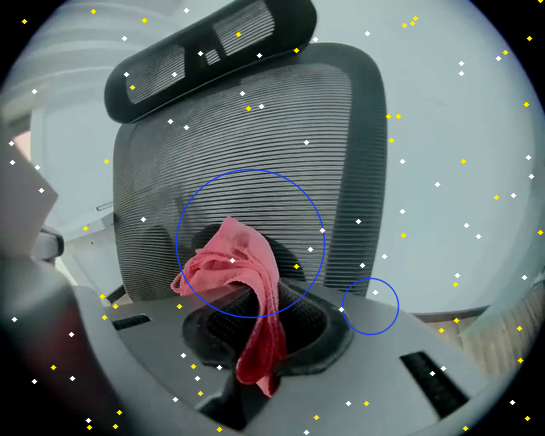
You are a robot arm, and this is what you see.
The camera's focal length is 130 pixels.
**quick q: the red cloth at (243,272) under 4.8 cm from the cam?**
No.

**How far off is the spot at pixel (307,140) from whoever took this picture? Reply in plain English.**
12.0 cm or so.

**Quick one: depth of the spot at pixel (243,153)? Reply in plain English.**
The spot at pixel (243,153) sits about 13.0 cm away.

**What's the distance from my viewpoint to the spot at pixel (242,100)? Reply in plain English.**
About 12.9 cm from the camera.

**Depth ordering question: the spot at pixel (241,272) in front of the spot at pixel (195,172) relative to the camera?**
Yes.

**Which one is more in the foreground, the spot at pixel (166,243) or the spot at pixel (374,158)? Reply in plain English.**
The spot at pixel (374,158), it seems.

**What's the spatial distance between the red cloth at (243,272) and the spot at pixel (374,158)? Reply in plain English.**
roughly 16.9 cm

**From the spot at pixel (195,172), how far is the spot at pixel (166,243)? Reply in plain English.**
It comes to 10.6 cm.

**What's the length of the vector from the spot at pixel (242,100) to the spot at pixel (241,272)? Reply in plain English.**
Around 19.8 cm, point to point.

